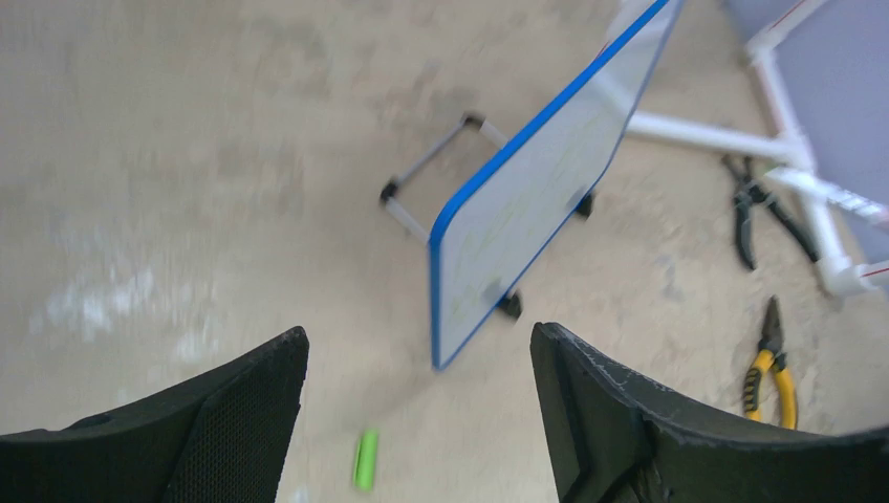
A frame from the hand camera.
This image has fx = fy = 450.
(1) What's the approach-axis offset to the board at (511, 206) from the fingertips? Tell me briefly.
Solution: 12.3 centimeters more.
(2) Gripper needs to go left or right to reach the board at (511, 206)? Tell me briefly.
Solution: Right!
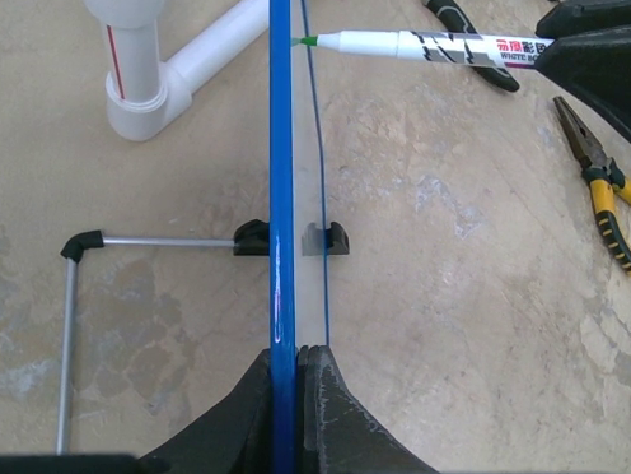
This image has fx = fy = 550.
(3) What's the approach-axis offset to the marker at (467, 50) from the fingertips? Tell me briefly.
Solution: 9.6 centimeters more.
(4) Gripper needs to go left or right to reach the marker at (467, 50)? Tell me briefly.
Solution: Right!
